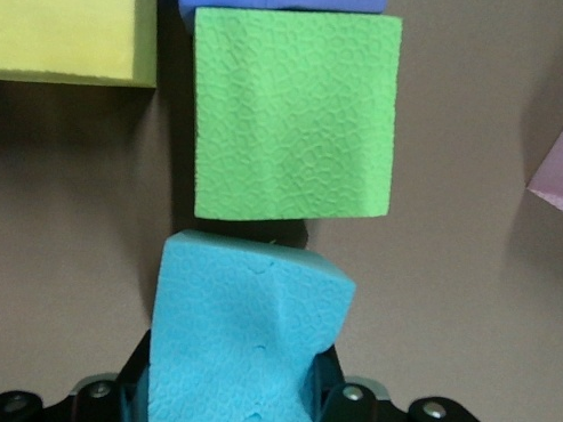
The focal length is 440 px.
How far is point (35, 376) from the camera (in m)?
0.20
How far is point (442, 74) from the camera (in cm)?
19.3
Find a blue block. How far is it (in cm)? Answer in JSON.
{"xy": [246, 310], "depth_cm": 12.7}
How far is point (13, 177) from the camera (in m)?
0.18
